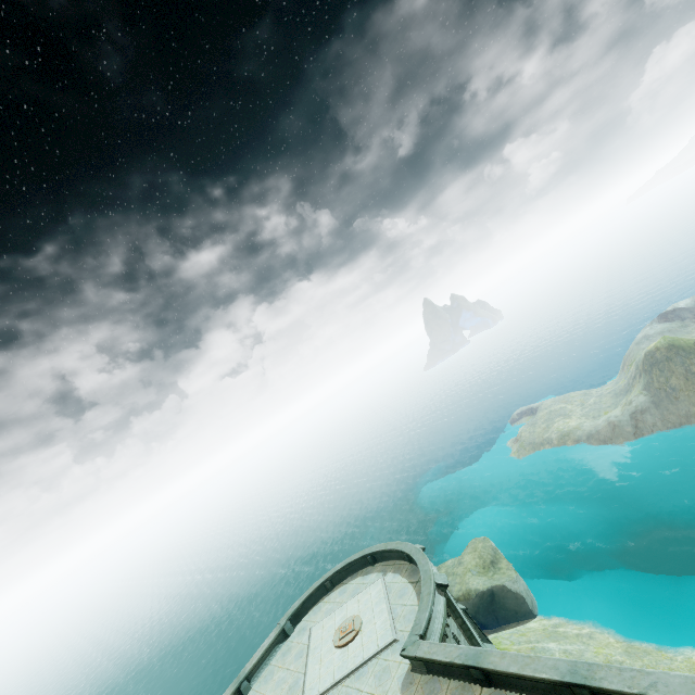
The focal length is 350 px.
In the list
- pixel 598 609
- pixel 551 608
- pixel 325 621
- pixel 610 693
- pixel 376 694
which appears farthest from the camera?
pixel 551 608

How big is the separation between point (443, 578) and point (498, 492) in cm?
3284

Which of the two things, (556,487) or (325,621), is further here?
(556,487)

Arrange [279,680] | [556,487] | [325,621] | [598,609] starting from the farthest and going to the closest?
[556,487] → [598,609] → [325,621] → [279,680]

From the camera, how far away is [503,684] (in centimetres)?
1236

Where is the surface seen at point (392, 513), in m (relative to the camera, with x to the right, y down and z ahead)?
(8.92, 32.76, 68.75)

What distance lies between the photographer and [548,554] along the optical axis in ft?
115

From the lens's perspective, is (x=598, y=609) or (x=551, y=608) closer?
(x=598, y=609)

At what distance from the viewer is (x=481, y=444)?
254 feet

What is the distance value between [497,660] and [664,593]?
69.1ft

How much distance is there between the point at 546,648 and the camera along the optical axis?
21.5m

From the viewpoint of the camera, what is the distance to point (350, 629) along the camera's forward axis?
1959 cm

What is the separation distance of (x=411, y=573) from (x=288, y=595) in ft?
212

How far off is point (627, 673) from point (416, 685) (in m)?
8.34

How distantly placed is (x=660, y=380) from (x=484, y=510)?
2383cm

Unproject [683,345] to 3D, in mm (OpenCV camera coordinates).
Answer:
(34879, -169, 36062)

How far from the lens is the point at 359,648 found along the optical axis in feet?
59.4

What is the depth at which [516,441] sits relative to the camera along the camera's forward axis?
51875 millimetres

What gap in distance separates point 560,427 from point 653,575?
71.7 feet

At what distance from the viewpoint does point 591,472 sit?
39.6m

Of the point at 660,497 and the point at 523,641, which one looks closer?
the point at 523,641

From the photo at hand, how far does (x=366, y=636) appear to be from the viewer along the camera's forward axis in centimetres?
1861

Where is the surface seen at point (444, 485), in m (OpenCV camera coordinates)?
(16.24, 23.13, 58.06)
